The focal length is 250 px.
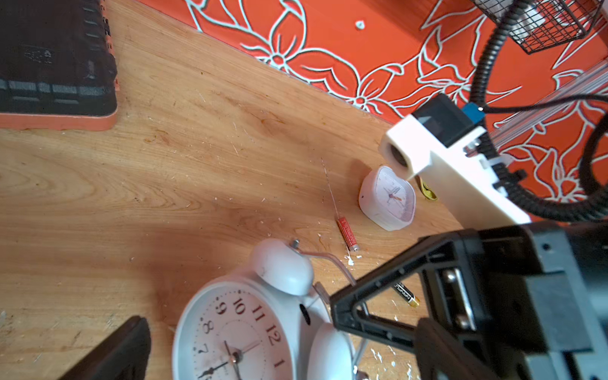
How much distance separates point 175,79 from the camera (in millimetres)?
362

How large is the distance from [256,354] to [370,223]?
0.317 metres

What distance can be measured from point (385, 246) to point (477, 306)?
0.294 m

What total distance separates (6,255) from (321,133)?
434 mm

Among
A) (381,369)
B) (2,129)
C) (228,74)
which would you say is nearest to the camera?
(2,129)

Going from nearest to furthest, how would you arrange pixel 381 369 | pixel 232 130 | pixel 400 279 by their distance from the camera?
pixel 400 279 < pixel 381 369 < pixel 232 130

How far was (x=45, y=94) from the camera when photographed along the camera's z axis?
20.0 centimetres

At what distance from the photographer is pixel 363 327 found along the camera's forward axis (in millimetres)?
152

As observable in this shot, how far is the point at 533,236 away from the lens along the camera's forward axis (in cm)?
12.6

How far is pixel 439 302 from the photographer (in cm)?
15.1

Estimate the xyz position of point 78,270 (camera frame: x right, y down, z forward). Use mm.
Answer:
(-191, 64, 203)

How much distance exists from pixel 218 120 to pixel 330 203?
21.1 cm

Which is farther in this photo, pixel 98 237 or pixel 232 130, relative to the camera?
pixel 232 130

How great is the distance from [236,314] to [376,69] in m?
0.581

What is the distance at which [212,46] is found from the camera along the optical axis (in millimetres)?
443

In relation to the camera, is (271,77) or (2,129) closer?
(2,129)

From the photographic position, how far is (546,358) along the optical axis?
117 millimetres

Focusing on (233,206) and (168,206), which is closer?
(168,206)

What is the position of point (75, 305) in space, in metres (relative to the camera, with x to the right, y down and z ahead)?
(-0.183, 0.086, 0.192)

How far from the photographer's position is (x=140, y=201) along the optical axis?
25.5 centimetres

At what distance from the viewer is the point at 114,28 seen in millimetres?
345

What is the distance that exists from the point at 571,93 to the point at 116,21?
99.9 centimetres

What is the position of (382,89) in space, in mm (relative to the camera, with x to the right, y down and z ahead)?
(189, -232, 635)
